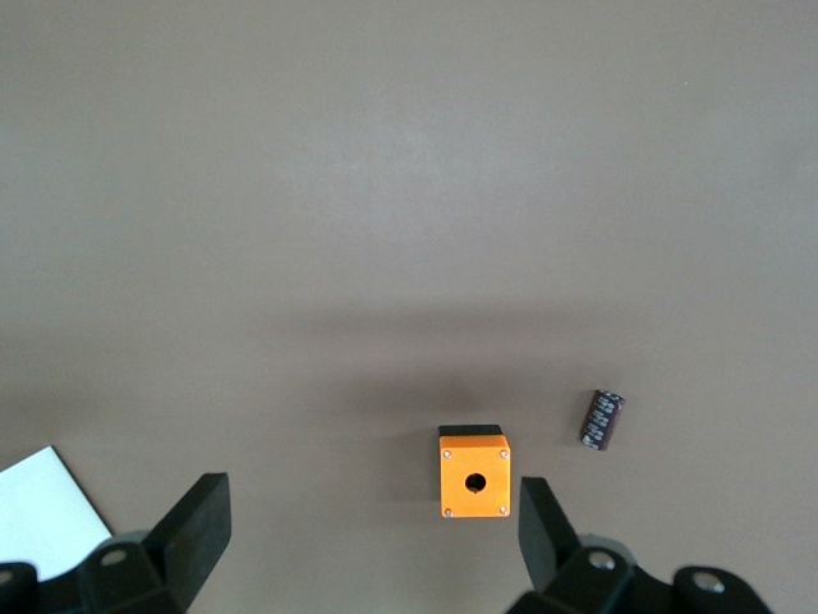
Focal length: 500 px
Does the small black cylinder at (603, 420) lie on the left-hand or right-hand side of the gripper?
right
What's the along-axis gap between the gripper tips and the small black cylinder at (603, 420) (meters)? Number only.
0.362
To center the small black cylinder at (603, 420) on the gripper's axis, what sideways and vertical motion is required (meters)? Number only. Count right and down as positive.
[0.223, 0.104]
